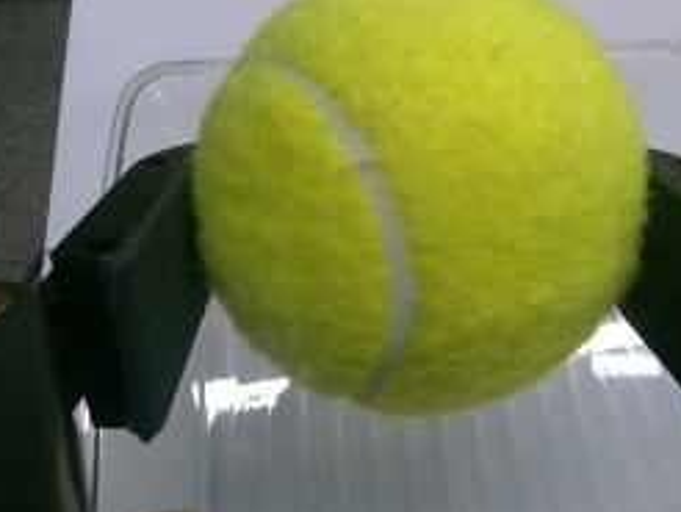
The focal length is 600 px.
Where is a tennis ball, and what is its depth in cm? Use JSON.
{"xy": [422, 161], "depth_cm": 7.3}
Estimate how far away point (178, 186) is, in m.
0.092
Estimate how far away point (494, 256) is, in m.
0.077
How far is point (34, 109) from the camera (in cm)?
101.2
